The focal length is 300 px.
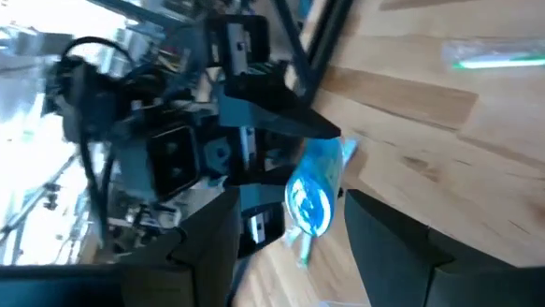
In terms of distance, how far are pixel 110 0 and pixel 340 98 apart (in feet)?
5.550

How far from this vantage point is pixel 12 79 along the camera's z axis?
357.9 cm

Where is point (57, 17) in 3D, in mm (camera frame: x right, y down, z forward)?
(-2571, -1626, 3562)

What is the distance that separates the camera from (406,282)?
0.068 meters

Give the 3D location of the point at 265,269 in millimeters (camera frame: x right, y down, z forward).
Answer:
(-13, 224, 588)

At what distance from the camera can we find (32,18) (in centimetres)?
347.8

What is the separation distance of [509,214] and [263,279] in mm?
453

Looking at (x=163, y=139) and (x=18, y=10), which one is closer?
(x=163, y=139)

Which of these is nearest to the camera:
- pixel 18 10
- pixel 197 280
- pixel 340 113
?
pixel 197 280

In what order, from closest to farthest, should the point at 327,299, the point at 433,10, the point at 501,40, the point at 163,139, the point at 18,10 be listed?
the point at 163,139, the point at 501,40, the point at 433,10, the point at 327,299, the point at 18,10

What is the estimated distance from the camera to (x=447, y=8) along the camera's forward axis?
337mm

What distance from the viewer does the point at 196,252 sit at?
0.206 ft

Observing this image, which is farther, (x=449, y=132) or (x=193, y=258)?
(x=449, y=132)

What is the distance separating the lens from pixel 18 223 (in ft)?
13.103

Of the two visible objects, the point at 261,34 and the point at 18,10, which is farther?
the point at 18,10

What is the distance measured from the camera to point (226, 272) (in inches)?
2.76

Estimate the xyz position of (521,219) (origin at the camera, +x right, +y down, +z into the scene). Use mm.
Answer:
(187, 50, 226)

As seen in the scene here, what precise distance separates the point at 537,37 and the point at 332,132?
0.671ft

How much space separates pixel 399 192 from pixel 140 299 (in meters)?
0.341

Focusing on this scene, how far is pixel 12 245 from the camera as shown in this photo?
13.141 ft

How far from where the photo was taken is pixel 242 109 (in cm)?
19.8

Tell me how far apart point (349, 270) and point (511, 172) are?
21.5 centimetres

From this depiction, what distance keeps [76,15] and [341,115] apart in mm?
4299
